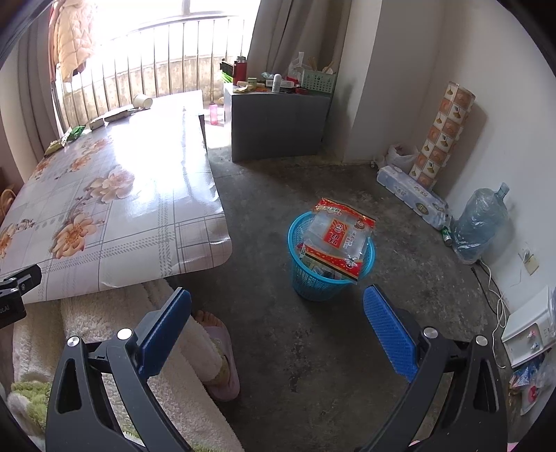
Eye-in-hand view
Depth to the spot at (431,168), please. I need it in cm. About 101.4 cm.
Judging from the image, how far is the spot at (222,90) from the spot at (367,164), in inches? About 66.9 in.
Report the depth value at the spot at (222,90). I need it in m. About 1.891 m.
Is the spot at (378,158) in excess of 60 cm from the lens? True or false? True.
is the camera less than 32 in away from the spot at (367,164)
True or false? False.
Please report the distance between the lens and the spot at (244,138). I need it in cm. About 106.1 cm.
